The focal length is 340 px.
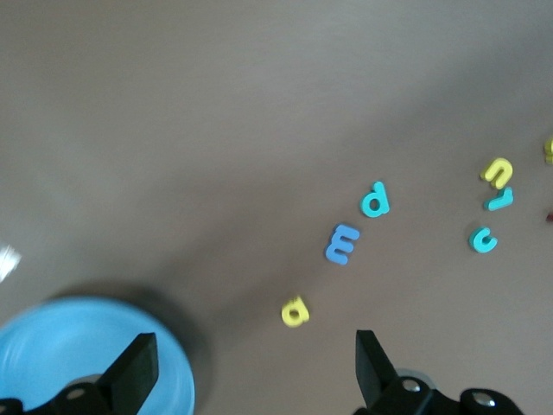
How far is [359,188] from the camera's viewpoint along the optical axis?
31.7cm

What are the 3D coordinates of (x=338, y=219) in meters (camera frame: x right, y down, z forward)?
(0.057, 0.008, 0.323)

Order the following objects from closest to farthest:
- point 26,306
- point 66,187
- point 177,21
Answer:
point 177,21
point 66,187
point 26,306

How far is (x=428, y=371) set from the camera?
14.71 inches

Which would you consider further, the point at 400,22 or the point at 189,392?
the point at 189,392

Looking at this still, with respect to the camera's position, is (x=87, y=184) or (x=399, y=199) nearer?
(x=87, y=184)

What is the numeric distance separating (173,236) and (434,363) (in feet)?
1.03

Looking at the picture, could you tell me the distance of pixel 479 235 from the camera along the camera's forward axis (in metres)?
0.33

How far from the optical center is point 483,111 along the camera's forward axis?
310 millimetres

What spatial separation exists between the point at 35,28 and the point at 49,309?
0.24 metres

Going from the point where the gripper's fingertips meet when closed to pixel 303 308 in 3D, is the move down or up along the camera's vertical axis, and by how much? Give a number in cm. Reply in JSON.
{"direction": "down", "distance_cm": 3.5}

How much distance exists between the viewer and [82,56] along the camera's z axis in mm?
273

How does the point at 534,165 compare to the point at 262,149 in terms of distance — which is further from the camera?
the point at 534,165

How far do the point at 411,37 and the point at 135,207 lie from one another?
28.8cm

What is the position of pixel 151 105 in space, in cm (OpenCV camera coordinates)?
(-10.9, -9.1, 28.6)

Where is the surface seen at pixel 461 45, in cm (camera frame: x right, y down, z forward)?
(16.2, -14.7, 29.4)

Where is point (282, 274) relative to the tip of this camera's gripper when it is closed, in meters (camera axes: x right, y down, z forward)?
(0.014, 0.000, 0.167)

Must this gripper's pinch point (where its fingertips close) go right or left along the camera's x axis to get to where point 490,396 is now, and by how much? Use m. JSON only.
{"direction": "right", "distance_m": 0.070}

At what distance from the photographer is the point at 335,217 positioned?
0.32m

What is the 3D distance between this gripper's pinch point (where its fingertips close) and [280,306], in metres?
0.18

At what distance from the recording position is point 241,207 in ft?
1.03

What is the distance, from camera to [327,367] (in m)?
0.36

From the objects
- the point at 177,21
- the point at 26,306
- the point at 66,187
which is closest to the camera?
the point at 177,21

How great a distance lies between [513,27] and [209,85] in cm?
27.3

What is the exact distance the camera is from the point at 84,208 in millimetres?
302

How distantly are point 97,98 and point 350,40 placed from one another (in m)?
0.22

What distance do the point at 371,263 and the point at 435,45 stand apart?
0.683ft
